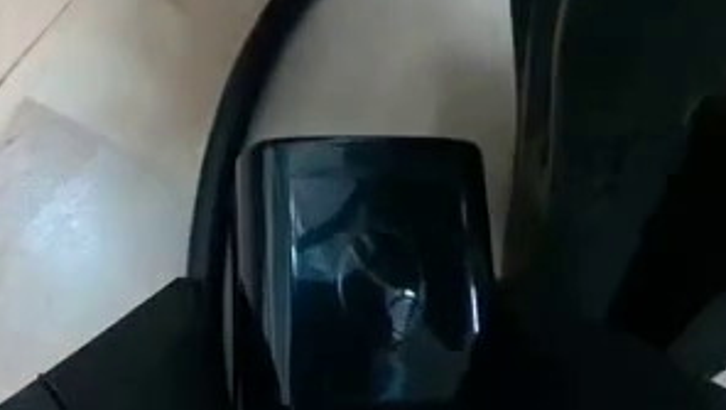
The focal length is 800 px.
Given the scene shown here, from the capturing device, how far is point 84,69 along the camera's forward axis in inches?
4.95

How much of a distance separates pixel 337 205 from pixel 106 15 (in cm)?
5.8

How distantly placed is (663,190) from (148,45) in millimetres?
81

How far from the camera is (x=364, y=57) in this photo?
0.136 meters

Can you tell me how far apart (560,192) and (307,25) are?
5.5cm

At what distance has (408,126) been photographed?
135 mm

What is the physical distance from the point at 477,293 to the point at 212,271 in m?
0.042

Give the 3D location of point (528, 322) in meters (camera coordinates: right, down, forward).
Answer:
(0.019, 0.013, 0.094)

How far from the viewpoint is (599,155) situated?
0.099 metres

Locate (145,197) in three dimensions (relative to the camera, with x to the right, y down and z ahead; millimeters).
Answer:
(-35, -1, 124)

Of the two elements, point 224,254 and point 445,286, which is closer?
point 445,286

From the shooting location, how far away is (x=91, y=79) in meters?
0.126

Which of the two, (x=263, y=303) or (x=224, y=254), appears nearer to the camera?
(x=263, y=303)

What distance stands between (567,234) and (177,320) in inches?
2.01

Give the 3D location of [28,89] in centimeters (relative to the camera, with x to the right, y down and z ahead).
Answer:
(-5.4, -1.9, 12.3)

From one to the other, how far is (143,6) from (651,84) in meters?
0.081

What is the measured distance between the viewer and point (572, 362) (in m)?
0.084

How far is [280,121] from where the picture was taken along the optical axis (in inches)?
5.14

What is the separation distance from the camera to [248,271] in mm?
99

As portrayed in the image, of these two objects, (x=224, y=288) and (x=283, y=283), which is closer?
(x=283, y=283)

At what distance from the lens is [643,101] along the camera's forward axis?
3.70 inches
